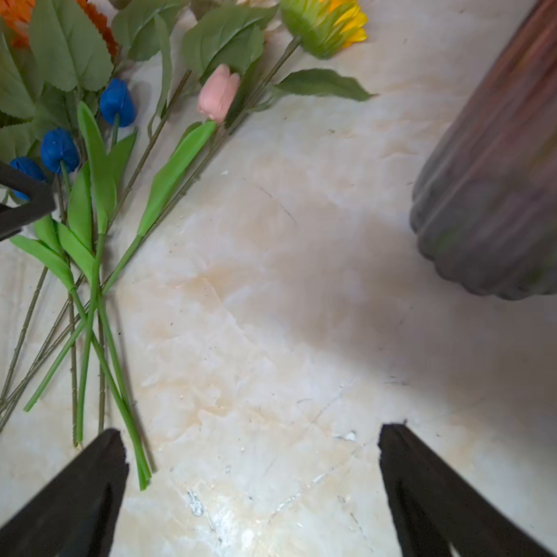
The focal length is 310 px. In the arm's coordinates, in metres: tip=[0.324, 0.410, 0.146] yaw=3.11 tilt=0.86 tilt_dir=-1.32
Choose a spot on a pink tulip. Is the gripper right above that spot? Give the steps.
Pink tulip: pixel (220, 87)
Going straight down, the gripper lands at: (311, 422)
Offset right in the picture ≈ -0.058 m
Offset up in the picture ≈ 0.255 m
Picture right, in the arm's axes = (cos(yaw), sin(yaw)) = (cos(3.11), sin(3.11)) = (-1.000, 0.032)
Picture up, in the arm's axes = (-sin(yaw), cos(yaw)) = (-0.032, -1.000)
Move = offset right · picture right + offset up · picture up = -0.058 · (-1.000, 0.032) + 0.255 · (-0.032, -1.000) = (0.050, -0.257) m
Goal = tip + move = (0.324, 0.410) + (0.050, -0.257) = (0.374, 0.153) m
Length of the move = √(0.050² + (-0.257)²) = 0.262 m
Lined up (within 0.02 m)? 0.262 ≥ 0.02, so no
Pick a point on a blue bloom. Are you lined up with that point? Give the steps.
Blue bloom: pixel (115, 103)
Going straight down, the gripper lands at: (311, 422)
Offset right in the picture ≈ -0.175 m
Offset up in the picture ≈ 0.277 m
Picture right, in the arm's axes = (cos(yaw), sin(yaw)) = (cos(3.11), sin(3.11)) = (-1.000, 0.032)
Picture up, in the arm's axes = (-sin(yaw), cos(yaw)) = (-0.032, -1.000)
Move = offset right · picture right + offset up · picture up = -0.175 · (-1.000, 0.032) + 0.277 · (-0.032, -1.000) = (0.166, -0.283) m
Goal = tip + move = (0.324, 0.410) + (0.166, -0.283) = (0.490, 0.127) m
Length of the move = √(0.166² + (-0.283)²) = 0.328 m
Lined up (within 0.02 m)? 0.328 ≥ 0.02, so no
